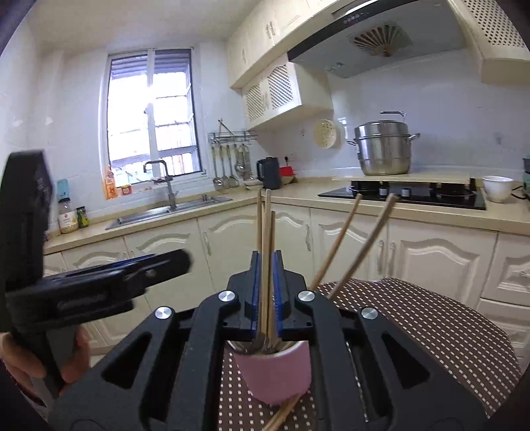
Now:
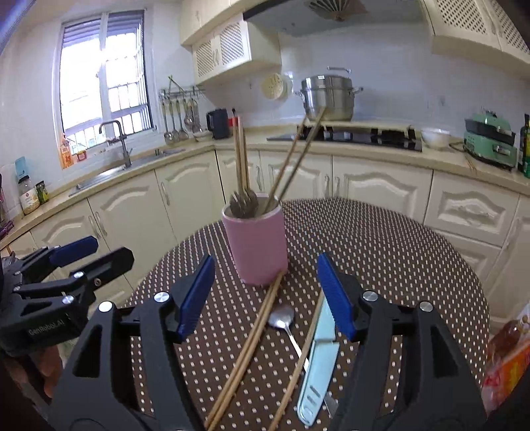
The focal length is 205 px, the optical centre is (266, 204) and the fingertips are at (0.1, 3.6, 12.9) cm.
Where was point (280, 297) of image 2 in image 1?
[287, 424]
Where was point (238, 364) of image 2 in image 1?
out of view
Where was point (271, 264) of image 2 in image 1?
[285, 389]
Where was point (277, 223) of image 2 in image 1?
[299, 356]
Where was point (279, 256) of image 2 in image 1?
[297, 383]
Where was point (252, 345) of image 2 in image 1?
out of view
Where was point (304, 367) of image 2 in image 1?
out of view
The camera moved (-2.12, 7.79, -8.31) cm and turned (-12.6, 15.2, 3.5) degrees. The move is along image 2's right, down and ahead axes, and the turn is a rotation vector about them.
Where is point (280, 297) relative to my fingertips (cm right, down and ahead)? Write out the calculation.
Match in image 1: (287, 424)
Lens distortion: too large to triangulate
Depth ≈ 25.5 cm
Right of the camera ≈ 1.9 cm
Down from the camera ≈ 12.4 cm
From the fingertips = (right, down, depth) - fingertips = (1.9, 12.4, 25.5) - (0.1, 3.6, 12.9) = (1.8, 8.8, 12.6) cm
Between the fingers? no
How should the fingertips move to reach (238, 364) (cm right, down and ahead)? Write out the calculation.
Match in image 1: out of view, so can't triangulate
Depth ≈ 16.4 cm
Right of the camera ≈ -2.9 cm
Down from the camera ≈ 16.6 cm
From the fingertips = (right, down, depth) - fingertips = (-2.9, 16.6, 16.4) - (0.1, 3.6, 12.9) = (-3.0, 13.0, 3.5) cm
Between the fingers? no
